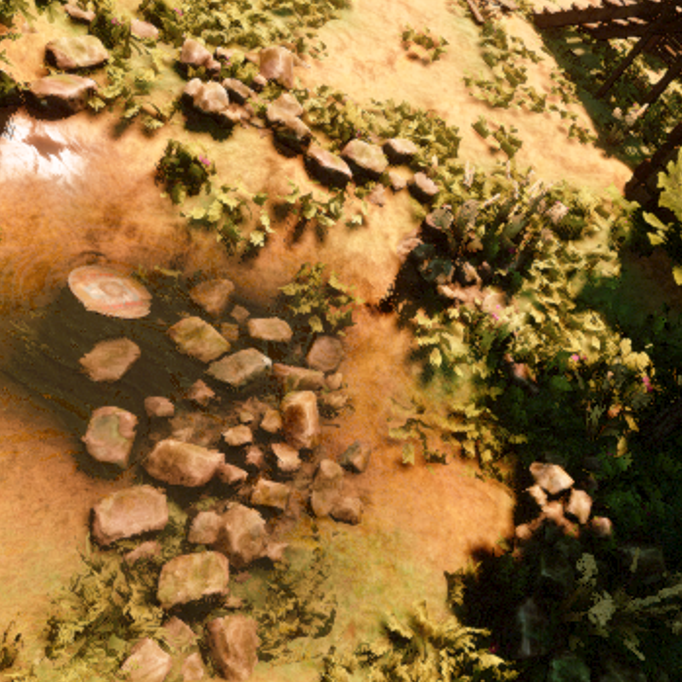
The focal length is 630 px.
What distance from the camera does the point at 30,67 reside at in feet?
22.3

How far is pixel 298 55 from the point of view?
842cm

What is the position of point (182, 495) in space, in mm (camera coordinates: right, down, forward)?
(-1271, 1262, 5798)

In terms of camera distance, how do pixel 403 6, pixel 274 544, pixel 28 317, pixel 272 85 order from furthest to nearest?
pixel 403 6 > pixel 272 85 > pixel 28 317 > pixel 274 544

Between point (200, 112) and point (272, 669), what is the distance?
18.3 feet

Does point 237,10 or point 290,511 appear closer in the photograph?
point 290,511

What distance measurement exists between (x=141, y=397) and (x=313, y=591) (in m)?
2.35

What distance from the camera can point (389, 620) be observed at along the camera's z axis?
18.1 ft

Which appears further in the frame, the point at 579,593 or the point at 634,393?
the point at 634,393

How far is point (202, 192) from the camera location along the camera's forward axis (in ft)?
23.2

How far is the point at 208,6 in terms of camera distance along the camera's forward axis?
8.15m

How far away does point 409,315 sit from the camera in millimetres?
7340

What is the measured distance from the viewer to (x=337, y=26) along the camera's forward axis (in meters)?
9.17

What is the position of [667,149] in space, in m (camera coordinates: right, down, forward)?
(4.84, -2.83, 8.35)

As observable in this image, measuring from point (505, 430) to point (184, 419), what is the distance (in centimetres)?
335

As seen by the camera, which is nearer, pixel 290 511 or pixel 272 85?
pixel 290 511

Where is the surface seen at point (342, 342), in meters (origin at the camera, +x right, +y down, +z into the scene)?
(0.08, -0.01, 7.18)

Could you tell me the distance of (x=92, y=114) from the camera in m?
7.00

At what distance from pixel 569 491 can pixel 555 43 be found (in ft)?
30.1

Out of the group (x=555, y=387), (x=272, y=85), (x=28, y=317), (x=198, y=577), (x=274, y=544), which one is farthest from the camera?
(x=272, y=85)

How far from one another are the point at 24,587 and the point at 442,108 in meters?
7.59

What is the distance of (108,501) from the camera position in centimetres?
539

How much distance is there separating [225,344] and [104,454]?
1.48 m
